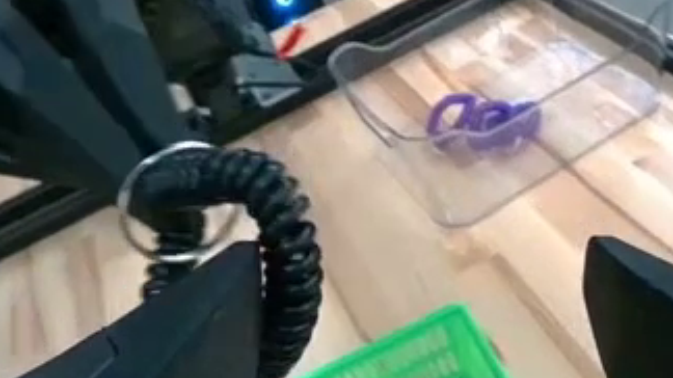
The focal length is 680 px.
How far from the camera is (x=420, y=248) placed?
0.537 metres

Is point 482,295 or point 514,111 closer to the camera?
point 482,295

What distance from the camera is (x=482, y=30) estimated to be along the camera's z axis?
0.727 metres

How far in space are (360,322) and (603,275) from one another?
41.5 centimetres

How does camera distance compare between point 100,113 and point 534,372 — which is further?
point 534,372

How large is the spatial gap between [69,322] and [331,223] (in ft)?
0.804

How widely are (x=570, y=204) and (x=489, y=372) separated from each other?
0.184 metres

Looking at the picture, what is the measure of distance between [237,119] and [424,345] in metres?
0.376

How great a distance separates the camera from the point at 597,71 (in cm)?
51.0

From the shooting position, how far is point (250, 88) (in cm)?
73.1

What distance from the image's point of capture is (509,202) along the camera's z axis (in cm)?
54.0

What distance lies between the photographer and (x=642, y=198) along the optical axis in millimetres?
497

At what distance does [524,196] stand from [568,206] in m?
0.037

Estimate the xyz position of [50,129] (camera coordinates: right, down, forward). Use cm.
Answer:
(-5.5, -1.1, 13.2)

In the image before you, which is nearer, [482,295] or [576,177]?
[482,295]

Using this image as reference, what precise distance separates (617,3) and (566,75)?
0.081 metres

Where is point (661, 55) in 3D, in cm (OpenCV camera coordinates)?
(26.8, -11.0, 53.7)

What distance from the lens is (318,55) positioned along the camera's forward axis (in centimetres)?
75.9

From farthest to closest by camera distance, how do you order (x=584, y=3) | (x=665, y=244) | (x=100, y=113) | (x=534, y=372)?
(x=584, y=3)
(x=665, y=244)
(x=534, y=372)
(x=100, y=113)

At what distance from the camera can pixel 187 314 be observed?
7.8 cm

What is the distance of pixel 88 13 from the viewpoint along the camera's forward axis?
0.140 metres

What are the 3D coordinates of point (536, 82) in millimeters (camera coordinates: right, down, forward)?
(193, -103, 636)

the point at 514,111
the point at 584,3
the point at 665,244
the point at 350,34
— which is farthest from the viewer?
the point at 350,34
